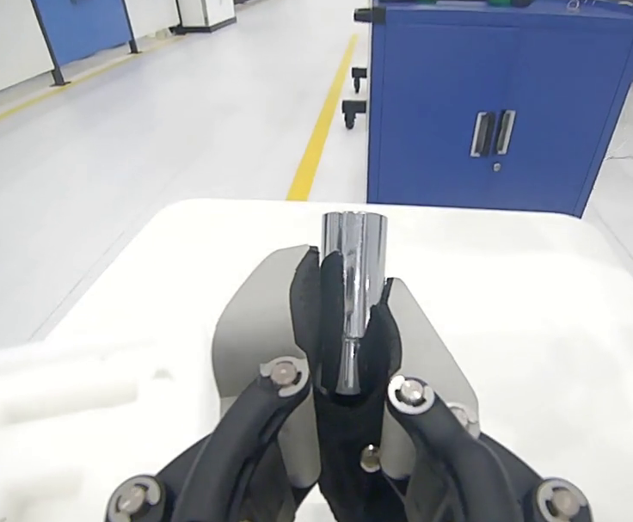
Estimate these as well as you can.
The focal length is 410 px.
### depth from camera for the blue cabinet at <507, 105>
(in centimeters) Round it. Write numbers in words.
Ninety-eight centimetres.

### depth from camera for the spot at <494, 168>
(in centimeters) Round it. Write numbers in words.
One hundred eight centimetres.

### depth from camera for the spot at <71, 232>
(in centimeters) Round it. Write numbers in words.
One hundred seventy-eight centimetres.

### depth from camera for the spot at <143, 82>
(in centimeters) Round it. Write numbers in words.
Three hundred eighty centimetres.

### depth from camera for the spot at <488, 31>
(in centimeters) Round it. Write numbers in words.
Ninety centimetres.

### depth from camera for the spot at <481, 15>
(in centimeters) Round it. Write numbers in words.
Eighty-nine centimetres.

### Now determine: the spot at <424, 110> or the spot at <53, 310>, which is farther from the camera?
The spot at <53, 310>.

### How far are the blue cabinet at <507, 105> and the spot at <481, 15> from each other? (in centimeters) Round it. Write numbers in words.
Twenty-one centimetres.

